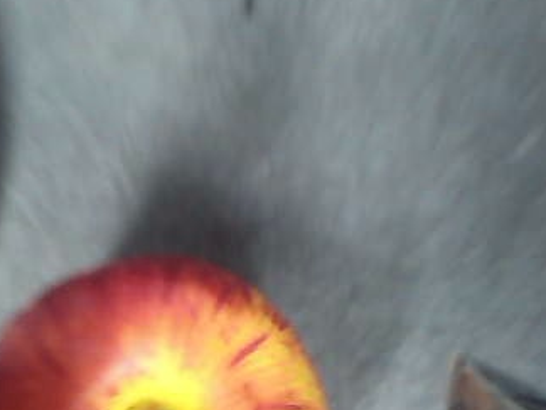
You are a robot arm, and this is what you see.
### the depth at the surface at (310, 216)? Use a full sentence.
The surface at (310, 216) lies at roughly 7.8 inches from the camera.

### How much farther off is the surface at (305, 326) than the surface at (208, 405)? Use a full sentence.
Behind the surface at (208, 405), at a greater camera distance, sits the surface at (305, 326), by 2.5 inches.

### What's the distance from my viewpoint to the surface at (287, 154)? Use a full sentence.
From the viewpoint of this photo, the surface at (287, 154) is 7.8 inches away.

### Work out whether the surface at (405, 103) or the surface at (64, 361) is the more distant one. Use a full sentence.
Of the surface at (405, 103) and the surface at (64, 361), the one sitting further away is the surface at (405, 103).

### How far is the surface at (208, 405) away from the surface at (305, 326)? Use a full sentence.
The distance of the surface at (208, 405) from the surface at (305, 326) is about 2.7 inches.

